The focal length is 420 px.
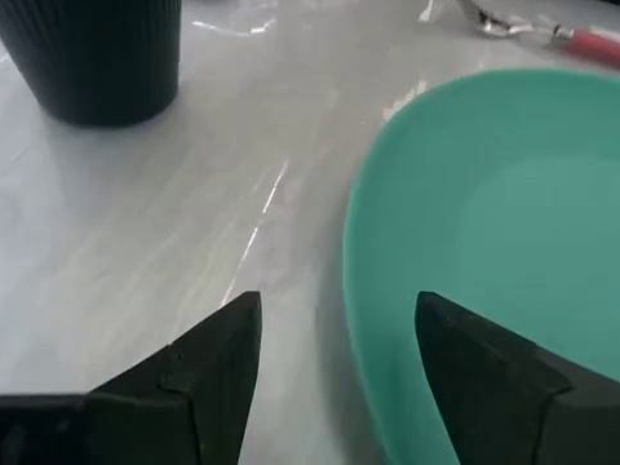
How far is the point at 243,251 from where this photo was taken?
13.9 cm

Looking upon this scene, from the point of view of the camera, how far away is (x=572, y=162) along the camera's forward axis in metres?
0.191

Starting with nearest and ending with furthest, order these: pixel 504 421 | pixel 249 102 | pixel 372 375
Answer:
pixel 504 421, pixel 372 375, pixel 249 102

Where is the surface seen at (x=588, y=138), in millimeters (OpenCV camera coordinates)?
(131, -44, 198)

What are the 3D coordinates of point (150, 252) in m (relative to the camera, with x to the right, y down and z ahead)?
(-0.051, 0.006, 0.133)

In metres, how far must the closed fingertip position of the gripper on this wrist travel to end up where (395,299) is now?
0.030

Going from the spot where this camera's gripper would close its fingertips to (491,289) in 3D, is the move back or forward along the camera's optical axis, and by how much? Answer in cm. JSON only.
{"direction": "forward", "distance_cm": 3.4}

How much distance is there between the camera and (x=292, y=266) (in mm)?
139

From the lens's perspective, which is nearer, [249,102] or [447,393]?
[447,393]

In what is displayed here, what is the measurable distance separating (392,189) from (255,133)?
61mm

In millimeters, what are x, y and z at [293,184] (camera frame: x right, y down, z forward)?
(-6, -18, 160)

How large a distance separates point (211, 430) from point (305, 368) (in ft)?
0.185

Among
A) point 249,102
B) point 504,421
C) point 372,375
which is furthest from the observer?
point 249,102

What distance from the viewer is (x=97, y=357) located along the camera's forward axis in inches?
4.42

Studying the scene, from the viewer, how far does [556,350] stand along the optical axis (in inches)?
5.30

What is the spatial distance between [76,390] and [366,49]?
0.662 feet

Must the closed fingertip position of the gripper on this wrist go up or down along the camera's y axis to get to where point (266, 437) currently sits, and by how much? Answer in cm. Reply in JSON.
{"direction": "down", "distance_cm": 3.3}

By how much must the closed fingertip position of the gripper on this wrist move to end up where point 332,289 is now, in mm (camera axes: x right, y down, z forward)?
(-1, -1, 27)

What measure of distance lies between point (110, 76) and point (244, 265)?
0.264ft

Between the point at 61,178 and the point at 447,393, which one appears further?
the point at 61,178

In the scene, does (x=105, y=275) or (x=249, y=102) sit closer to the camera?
(x=105, y=275)

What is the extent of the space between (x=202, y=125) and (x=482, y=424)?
14.4 cm

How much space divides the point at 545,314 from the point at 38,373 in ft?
0.510

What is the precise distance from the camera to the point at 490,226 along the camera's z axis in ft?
0.527

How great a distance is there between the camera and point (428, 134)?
0.175 metres

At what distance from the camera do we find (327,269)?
14.1cm

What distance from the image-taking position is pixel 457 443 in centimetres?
8.4
